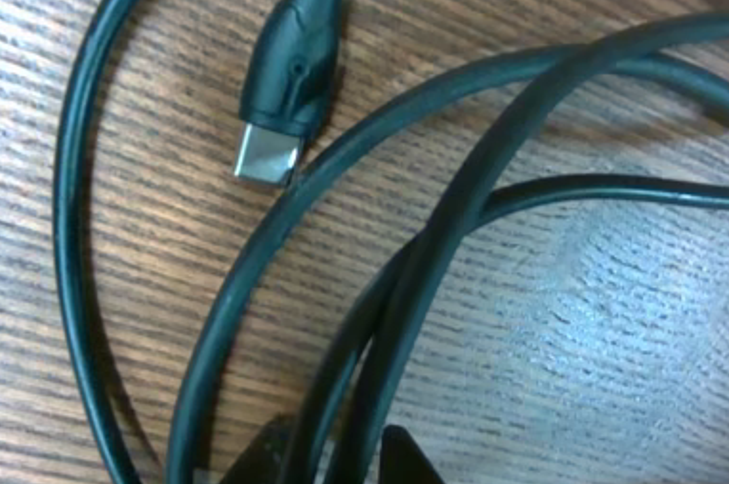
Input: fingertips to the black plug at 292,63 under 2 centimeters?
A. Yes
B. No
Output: B
